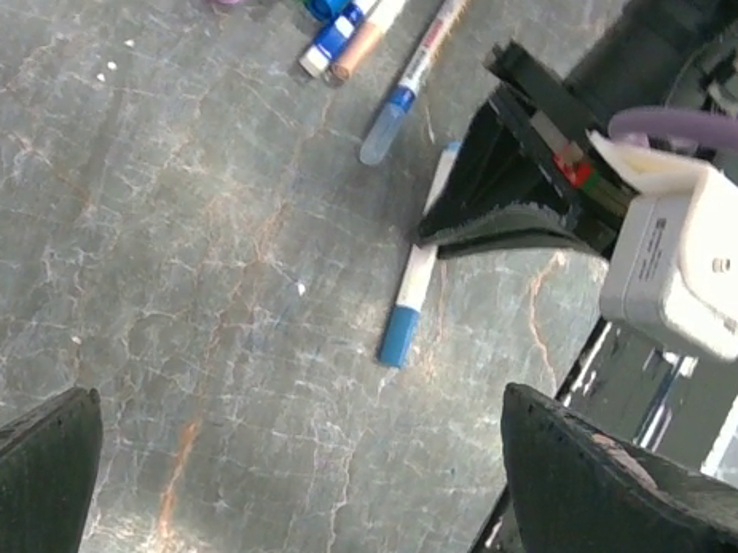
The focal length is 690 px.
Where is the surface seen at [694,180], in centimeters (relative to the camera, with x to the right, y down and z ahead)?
(9.1, -2.7, 20.5)

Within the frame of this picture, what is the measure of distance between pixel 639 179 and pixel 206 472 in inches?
8.49

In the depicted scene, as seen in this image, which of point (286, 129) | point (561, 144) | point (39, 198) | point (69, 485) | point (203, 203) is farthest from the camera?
point (286, 129)

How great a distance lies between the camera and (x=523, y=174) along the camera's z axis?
0.296 meters

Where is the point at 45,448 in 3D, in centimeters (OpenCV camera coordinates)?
(-5.4, 2.9, 11.0)

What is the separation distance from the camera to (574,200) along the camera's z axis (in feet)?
0.815

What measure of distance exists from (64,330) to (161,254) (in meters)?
0.054

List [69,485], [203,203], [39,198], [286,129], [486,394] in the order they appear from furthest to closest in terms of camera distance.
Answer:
[486,394], [286,129], [203,203], [39,198], [69,485]

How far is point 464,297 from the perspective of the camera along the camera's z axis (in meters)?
0.377

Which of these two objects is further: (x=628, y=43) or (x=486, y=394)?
(x=486, y=394)

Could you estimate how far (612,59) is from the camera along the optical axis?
257mm

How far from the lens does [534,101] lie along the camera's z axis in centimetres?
27.0

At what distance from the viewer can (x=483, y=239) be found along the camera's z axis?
1.072ft

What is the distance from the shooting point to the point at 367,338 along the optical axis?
34.9 centimetres

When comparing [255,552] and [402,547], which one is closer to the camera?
[255,552]

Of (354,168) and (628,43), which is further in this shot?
(354,168)

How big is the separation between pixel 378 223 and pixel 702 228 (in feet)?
0.594

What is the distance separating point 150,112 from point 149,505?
0.177 metres

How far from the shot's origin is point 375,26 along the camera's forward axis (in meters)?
0.350

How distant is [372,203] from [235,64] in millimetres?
94

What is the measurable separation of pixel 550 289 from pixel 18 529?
0.344 meters

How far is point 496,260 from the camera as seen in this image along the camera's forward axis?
0.388 meters

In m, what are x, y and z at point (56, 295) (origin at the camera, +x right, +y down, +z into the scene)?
(-0.134, 0.008, 0.283)
